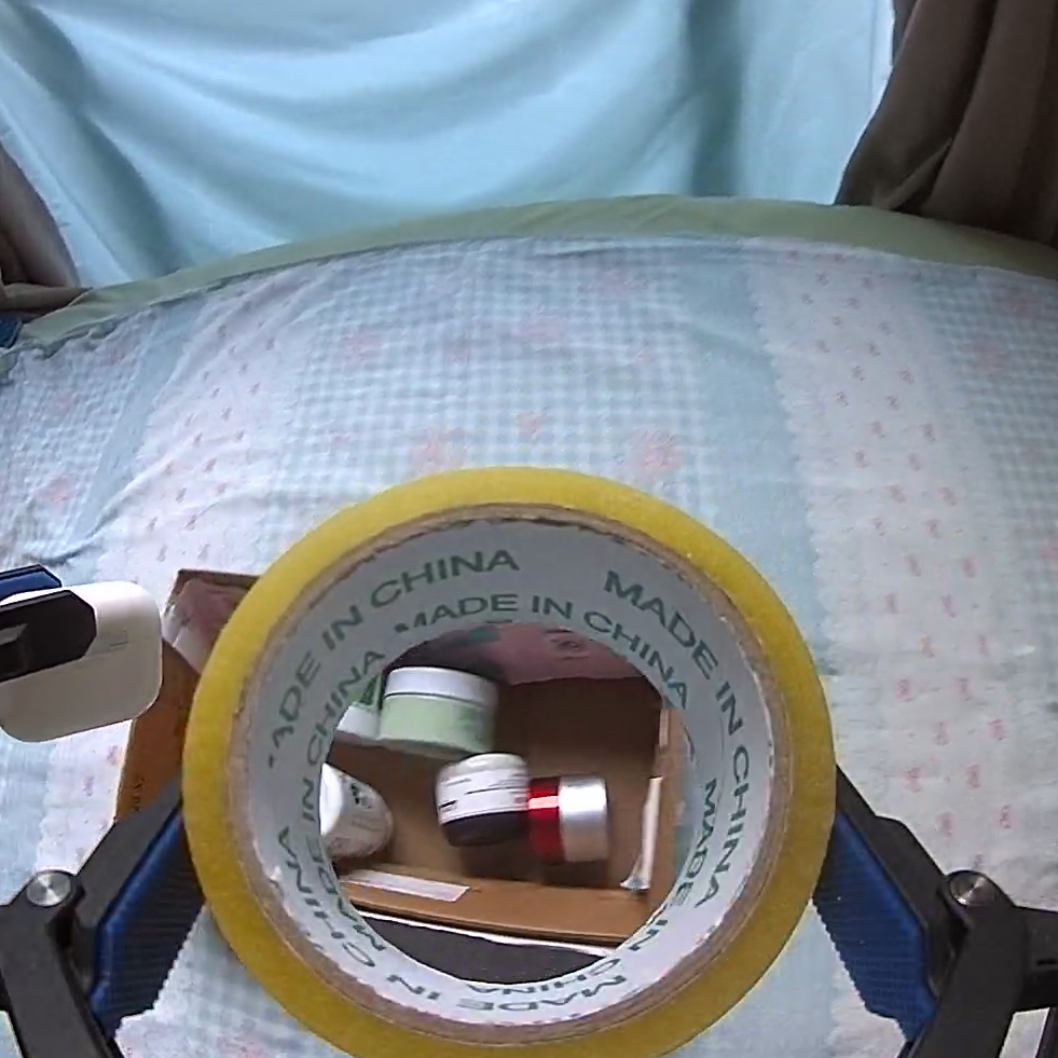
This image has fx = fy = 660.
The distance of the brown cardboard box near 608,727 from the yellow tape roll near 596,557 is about 321 mm.
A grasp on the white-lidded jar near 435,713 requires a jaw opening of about 64 mm.
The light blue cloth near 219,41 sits 615 mm from the camera.
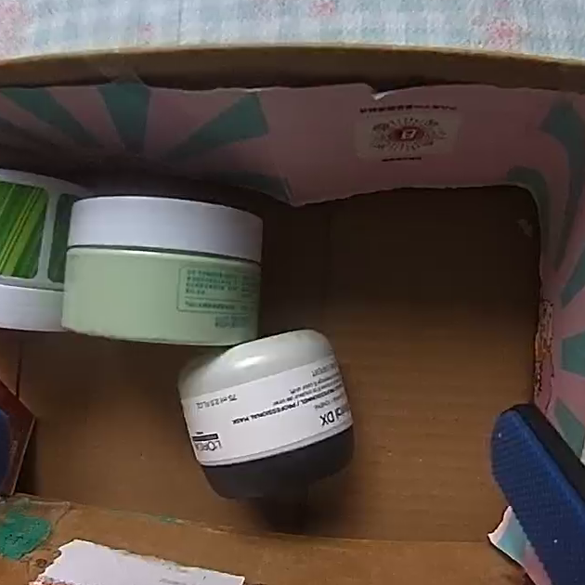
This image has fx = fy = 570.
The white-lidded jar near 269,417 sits 165 mm from the camera.
